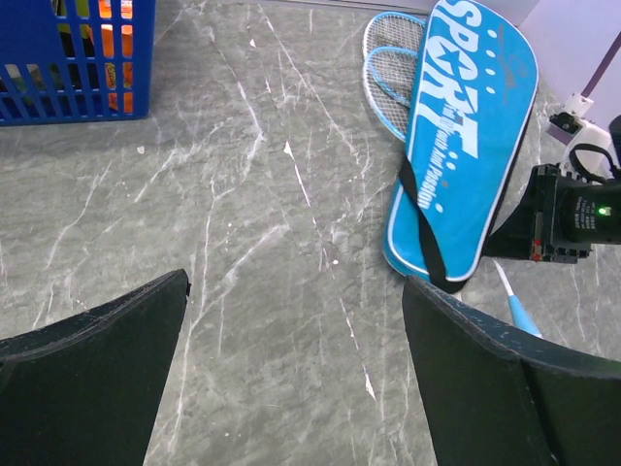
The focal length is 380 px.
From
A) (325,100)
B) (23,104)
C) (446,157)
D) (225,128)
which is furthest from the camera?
(325,100)

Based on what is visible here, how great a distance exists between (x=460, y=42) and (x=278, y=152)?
40.9 cm

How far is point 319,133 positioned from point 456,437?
18.54 inches

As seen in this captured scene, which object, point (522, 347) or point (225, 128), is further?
point (225, 128)

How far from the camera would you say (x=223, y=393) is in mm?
350

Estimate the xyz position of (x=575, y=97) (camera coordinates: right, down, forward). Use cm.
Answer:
(26.5, -13.7, 37.3)

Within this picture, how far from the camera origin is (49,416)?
0.235ft

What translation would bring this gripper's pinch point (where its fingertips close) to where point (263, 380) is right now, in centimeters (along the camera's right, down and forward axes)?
(-3.8, 12.2, 21.6)

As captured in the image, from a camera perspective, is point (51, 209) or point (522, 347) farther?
point (51, 209)

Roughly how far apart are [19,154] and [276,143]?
280 mm

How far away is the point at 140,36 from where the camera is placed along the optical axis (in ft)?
1.128

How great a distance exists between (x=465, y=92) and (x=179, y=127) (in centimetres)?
43.6

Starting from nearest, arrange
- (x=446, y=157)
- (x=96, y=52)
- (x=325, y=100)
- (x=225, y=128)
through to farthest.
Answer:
(x=96, y=52) < (x=225, y=128) < (x=446, y=157) < (x=325, y=100)

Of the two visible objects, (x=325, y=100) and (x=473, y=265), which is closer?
(x=473, y=265)

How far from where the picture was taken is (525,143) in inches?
25.76

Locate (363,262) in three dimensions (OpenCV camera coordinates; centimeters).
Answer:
(6.5, 3.2, 45.5)

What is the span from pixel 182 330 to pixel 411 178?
325mm

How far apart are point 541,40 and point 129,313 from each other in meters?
0.987

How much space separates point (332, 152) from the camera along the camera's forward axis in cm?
51.5

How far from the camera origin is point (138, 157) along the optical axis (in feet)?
1.404

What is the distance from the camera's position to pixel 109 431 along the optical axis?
9.3 cm

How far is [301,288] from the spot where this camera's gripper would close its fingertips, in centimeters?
27.1

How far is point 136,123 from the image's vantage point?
44.6cm

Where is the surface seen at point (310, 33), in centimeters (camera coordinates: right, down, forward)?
(0.1, -32.6, 61.0)

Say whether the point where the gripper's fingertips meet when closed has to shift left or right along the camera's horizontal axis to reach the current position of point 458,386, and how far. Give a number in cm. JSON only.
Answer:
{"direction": "right", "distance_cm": 4.3}

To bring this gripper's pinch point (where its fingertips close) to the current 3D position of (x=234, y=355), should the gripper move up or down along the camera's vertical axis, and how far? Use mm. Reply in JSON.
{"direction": "down", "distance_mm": 99}

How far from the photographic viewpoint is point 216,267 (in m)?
0.400
